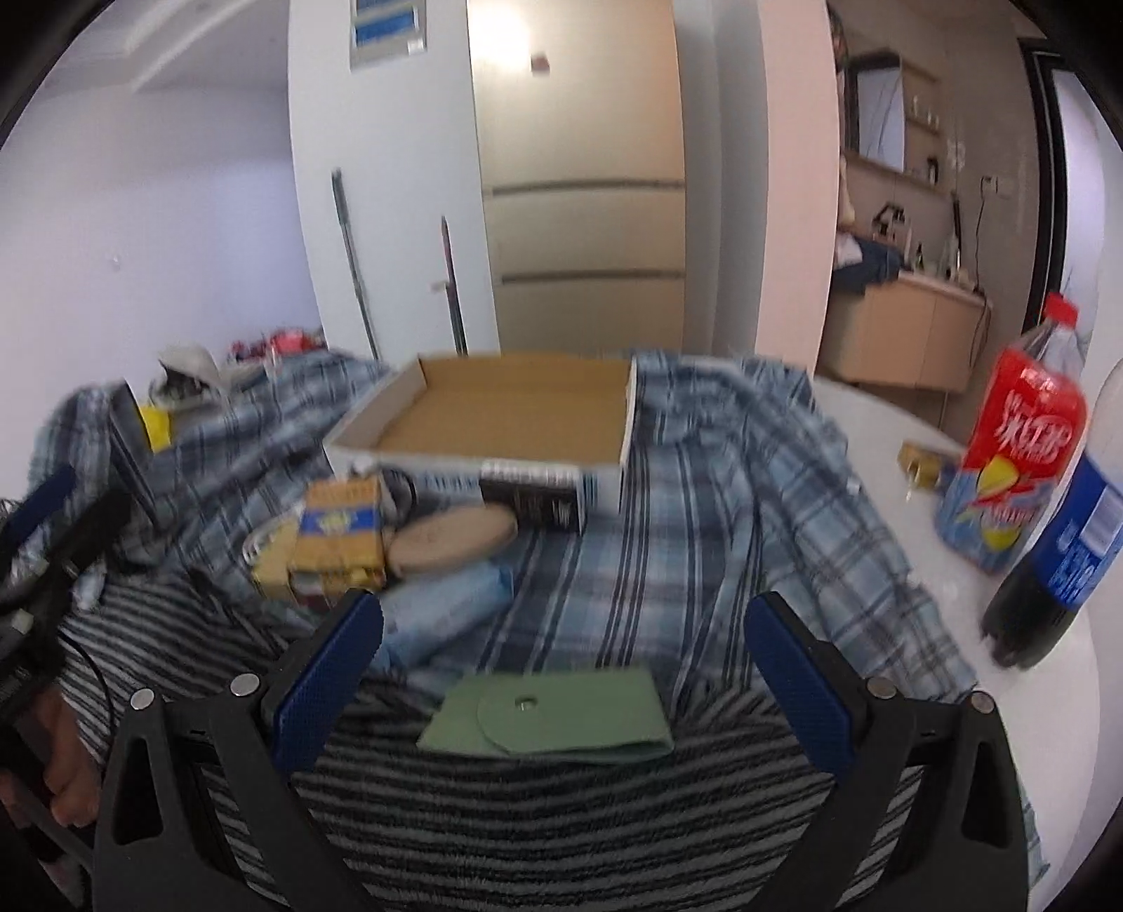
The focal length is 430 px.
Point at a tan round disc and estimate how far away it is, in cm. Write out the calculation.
Position in the image: (457, 537)
Edge pixels: (387, 559), (515, 518)
Size in the image = sqrt((515 - 387)^2 + (559 - 518)^2) = 134 px
True size ≈ 8.0 cm
Distance = focal length * true size / size in the image = 430 * 8.0 / 134 = 25.7 cm
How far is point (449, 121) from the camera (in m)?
1.18
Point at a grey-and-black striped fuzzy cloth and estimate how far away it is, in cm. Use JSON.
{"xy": [695, 828], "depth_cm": 10.6}
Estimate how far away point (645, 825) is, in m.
0.11
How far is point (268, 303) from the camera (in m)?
2.62
